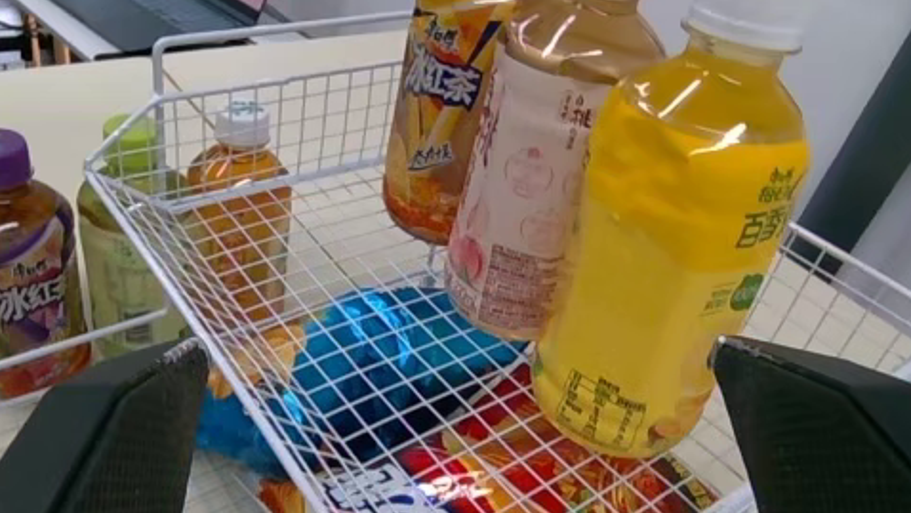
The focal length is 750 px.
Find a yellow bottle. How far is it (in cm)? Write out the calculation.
Location: (700, 149)
Opposite edges: (587, 171), (780, 241)
Span in pixels = sqrt((780 - 587)^2 + (241 - 171)^2) = 205 px
True span: about 5.9 cm
Distance = focal length * true span / span in pixels = 750 * 5.9 / 205 = 21.6 cm
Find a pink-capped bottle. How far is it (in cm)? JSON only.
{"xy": [582, 39], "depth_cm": 24.6}
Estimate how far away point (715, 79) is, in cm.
20.3
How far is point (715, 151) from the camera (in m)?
0.197
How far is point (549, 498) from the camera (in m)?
0.338
